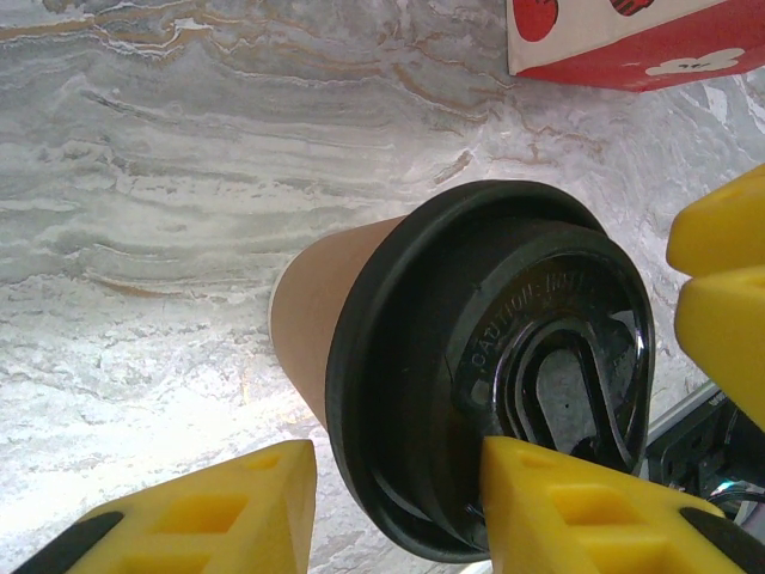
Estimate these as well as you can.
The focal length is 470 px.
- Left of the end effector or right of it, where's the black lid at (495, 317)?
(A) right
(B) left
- A
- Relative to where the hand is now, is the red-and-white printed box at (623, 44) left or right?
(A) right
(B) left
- A
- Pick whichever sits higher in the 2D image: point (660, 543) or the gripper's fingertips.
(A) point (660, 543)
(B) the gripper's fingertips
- B
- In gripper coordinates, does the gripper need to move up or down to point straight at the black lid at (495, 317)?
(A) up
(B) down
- A
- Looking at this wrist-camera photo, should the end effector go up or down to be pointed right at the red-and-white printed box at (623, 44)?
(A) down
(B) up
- B
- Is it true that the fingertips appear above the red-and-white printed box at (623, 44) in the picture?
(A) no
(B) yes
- A
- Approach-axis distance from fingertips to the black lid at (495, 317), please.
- 0.7 cm
